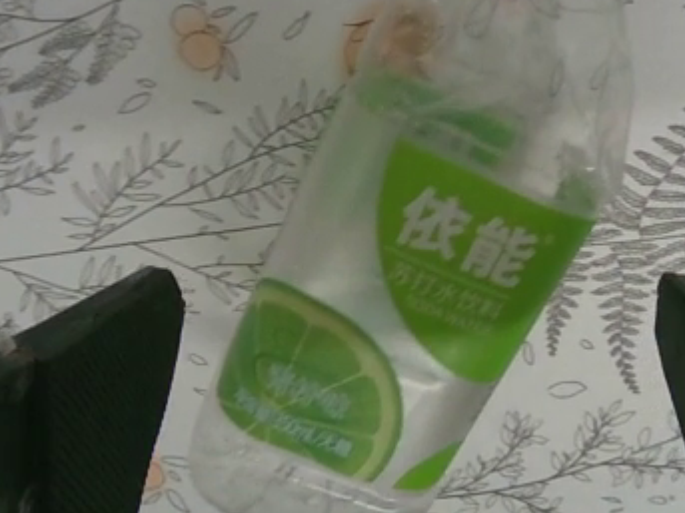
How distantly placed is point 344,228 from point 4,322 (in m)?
0.13

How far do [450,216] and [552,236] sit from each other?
2.0cm

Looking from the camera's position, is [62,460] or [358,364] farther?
[358,364]

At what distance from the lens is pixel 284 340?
16.1 centimetres

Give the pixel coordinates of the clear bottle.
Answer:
[466, 46]

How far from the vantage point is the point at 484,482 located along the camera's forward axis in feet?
0.79

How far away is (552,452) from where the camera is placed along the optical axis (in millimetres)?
233

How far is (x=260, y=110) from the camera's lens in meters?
0.20

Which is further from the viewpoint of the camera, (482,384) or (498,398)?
(498,398)

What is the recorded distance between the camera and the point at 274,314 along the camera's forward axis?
162 mm

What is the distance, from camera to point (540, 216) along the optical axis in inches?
5.69

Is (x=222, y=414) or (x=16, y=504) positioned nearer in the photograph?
(x=16, y=504)

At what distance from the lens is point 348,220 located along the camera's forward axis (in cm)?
14.9

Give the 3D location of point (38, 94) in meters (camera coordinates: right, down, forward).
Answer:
(-0.076, -0.041, 0.200)

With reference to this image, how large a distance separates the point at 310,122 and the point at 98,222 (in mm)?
64

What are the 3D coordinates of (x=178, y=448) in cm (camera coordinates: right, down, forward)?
(-4.8, 5.7, 24.3)

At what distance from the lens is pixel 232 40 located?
0.19 m
